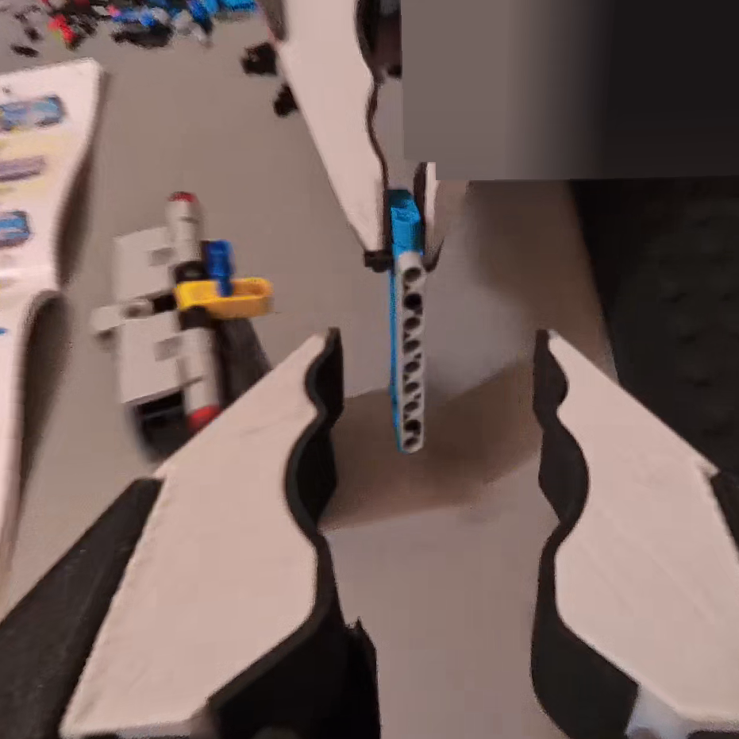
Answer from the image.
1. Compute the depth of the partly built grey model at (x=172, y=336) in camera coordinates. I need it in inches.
6.6 inches
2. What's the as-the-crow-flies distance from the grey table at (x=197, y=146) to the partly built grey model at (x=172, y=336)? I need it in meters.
0.258 meters
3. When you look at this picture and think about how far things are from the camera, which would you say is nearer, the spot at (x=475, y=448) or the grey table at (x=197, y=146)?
the spot at (x=475, y=448)
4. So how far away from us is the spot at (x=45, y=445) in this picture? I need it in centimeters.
29.3 centimeters
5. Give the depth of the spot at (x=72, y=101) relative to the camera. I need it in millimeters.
421 millimeters
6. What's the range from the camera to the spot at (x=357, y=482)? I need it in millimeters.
261 millimeters
